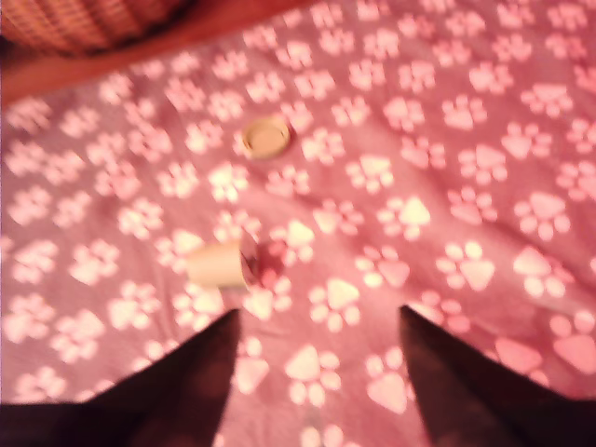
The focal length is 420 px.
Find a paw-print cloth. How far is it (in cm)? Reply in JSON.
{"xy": [447, 186], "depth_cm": 28.7}
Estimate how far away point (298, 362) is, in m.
0.24
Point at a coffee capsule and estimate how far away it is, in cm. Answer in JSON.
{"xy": [219, 264], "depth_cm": 25.1}
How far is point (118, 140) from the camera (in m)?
0.36
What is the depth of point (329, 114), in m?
0.34
